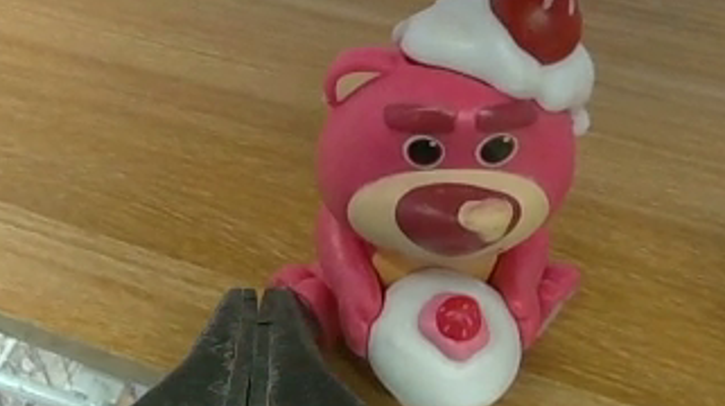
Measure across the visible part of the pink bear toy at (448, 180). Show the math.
True size ≈ 3.5 cm
Edge pixels: (319, 146), (557, 209)
Size in pixels = √((557 − 319)² + (209 − 146)²) = 246 px
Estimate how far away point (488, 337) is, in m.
0.13
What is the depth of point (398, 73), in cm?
12.0
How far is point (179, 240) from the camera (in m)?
0.17
